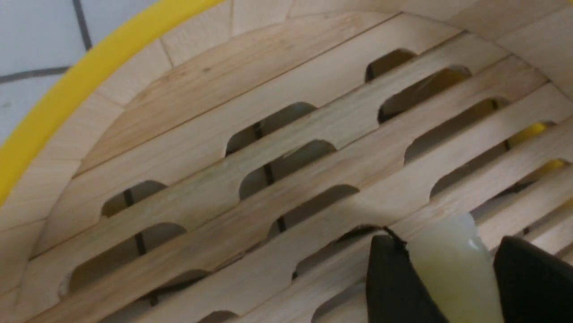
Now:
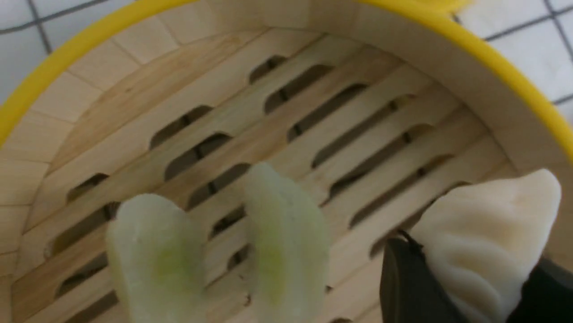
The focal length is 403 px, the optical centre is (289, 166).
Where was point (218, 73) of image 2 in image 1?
[327, 64]
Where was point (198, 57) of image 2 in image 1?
[303, 37]
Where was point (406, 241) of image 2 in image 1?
on the gripper
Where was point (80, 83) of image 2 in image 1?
[159, 53]
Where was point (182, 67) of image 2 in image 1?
[282, 47]
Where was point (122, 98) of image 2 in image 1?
[197, 79]
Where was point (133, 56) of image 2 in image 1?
[231, 23]
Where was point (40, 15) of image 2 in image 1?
out of view
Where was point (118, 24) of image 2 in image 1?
out of view
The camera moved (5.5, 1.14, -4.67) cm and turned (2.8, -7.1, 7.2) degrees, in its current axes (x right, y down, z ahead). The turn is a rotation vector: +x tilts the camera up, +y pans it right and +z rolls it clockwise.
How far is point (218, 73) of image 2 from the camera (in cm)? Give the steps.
Same point in image 1: (327, 64)
Lens distortion: small
With the camera's turn undone = (327, 64) rotated by (-2.8, 7.1, -7.2) degrees = (365, 76)
Shift in x = 365 − 218 = 147 px
Pixels from centre = 365 − 289 = 76 px
Depth = (focal length × move right − pixels from centre × move ahead) ÷ shift = (403 × 5.5 − 76 × (-4.67)) ÷ 147 = (2216.5 − (-354.92)) ÷ 147 = 2571.42 ÷ 147 = 17.5 cm
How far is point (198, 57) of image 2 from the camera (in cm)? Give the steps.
Same point in image 1: (303, 37)
Lens distortion: small
With the camera's turn undone = (303, 37) rotated by (-2.8, 7.1, -7.2) degrees = (338, 53)
Shift in x = 338 − 198 = 140 px
Pixels from centre = 338 − 289 = 49 px
Depth = (focal length × move right − pixels from centre × move ahead) ÷ shift = (403 × 5.5 − 49 × (-4.67)) ÷ 140 = (2216.5 − (-228.83)) ÷ 140 = 2445.33 ÷ 140 = 17.5 cm
